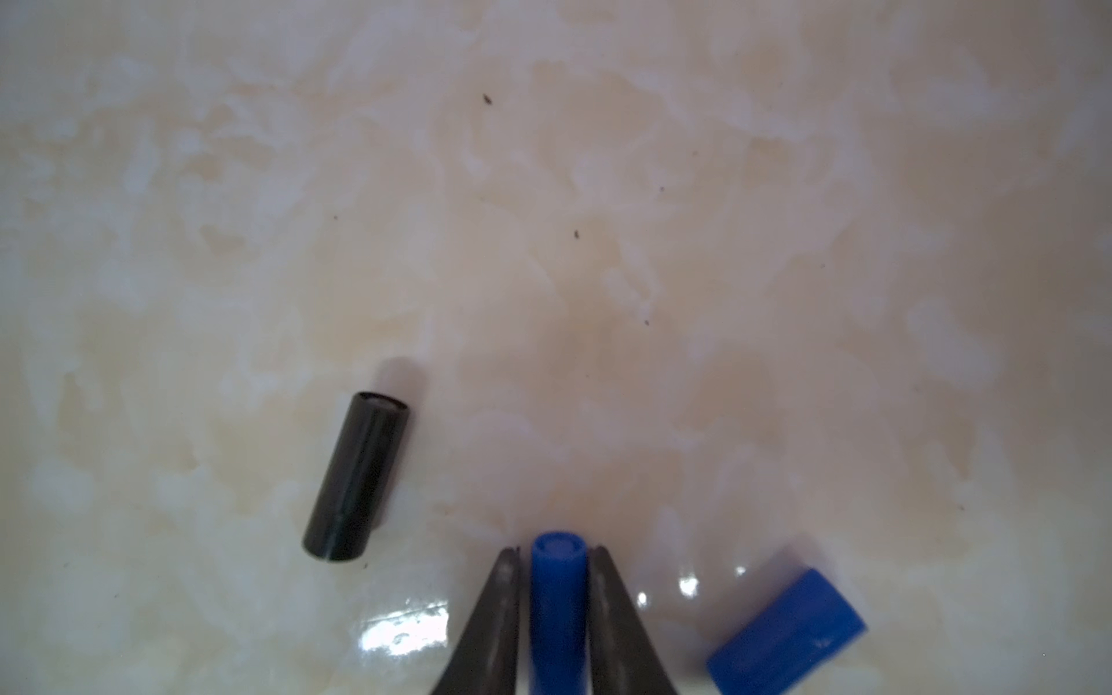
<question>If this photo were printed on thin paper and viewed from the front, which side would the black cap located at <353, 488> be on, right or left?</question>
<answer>Left.</answer>
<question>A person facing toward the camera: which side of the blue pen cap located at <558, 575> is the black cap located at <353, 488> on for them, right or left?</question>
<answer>Right.</answer>
